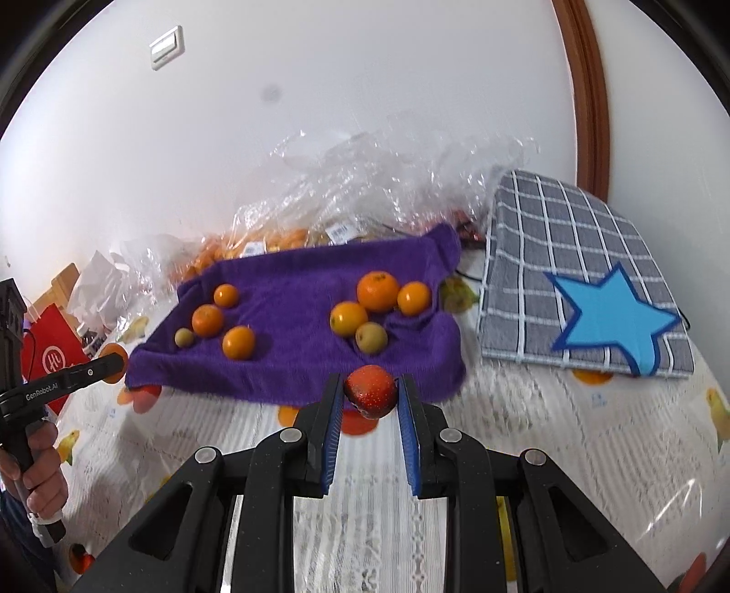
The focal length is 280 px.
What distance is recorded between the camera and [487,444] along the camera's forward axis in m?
0.161

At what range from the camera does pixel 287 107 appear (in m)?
0.393

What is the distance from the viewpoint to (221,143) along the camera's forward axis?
425 millimetres

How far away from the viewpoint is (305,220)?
0.443 metres

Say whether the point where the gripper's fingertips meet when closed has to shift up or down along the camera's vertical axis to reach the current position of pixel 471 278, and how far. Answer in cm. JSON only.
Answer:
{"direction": "up", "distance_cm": 7.3}

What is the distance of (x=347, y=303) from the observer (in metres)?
0.256

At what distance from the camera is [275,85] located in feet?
1.200

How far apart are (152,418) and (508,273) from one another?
0.405 meters

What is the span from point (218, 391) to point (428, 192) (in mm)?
341

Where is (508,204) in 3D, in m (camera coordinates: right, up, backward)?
(0.177, 0.135, -0.310)

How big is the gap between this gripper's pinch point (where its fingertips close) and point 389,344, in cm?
11.1

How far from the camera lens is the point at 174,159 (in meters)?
0.434

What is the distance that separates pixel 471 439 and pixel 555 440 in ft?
0.431

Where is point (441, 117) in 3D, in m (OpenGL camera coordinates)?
(0.126, 0.339, -0.397)

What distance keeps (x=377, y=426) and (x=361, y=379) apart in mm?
94

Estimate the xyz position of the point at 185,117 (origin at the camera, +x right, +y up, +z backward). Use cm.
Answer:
(-38.1, 39.8, -38.1)

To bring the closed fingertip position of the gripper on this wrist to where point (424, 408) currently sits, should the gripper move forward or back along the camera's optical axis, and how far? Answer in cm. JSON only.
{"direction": "back", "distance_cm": 3.1}

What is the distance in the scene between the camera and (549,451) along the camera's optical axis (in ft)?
0.468

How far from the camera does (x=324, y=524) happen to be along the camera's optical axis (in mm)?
135

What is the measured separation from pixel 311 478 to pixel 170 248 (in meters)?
0.511

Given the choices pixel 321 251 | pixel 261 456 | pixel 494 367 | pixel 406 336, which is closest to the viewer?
pixel 261 456

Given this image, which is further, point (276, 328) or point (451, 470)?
point (276, 328)

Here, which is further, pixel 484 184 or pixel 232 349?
pixel 484 184

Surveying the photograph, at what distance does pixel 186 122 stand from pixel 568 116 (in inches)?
30.42

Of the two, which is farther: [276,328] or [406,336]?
[276,328]

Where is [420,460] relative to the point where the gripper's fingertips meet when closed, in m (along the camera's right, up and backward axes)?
(0.013, -0.006, 0.059)

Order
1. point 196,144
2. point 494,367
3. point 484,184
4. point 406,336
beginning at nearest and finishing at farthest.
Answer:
1. point 494,367
2. point 406,336
3. point 484,184
4. point 196,144
